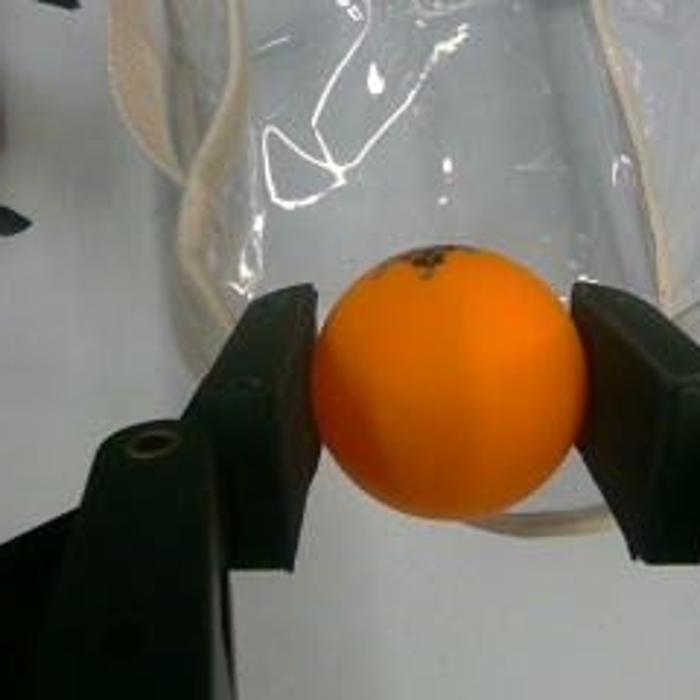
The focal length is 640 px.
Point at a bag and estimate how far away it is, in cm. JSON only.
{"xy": [672, 147], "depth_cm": 34.5}
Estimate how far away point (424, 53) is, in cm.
35.6
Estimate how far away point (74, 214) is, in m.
0.343
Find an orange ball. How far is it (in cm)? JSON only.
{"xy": [447, 377], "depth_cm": 8.8}
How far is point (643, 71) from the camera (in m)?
0.352
